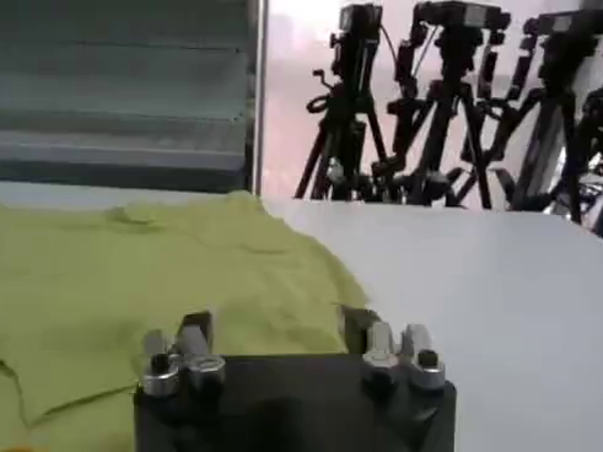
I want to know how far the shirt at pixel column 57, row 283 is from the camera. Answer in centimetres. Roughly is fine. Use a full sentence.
The camera sees the shirt at pixel column 57, row 283 at a depth of 29 centimetres.
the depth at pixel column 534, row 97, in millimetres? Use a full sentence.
The camera is separated from pixel column 534, row 97 by 1138 millimetres.
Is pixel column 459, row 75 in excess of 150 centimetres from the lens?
no
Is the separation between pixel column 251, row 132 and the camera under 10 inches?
no
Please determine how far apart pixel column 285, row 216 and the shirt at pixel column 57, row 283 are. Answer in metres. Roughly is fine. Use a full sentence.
Pixel column 285, row 216 and the shirt at pixel column 57, row 283 sit about 0.24 metres from each other.
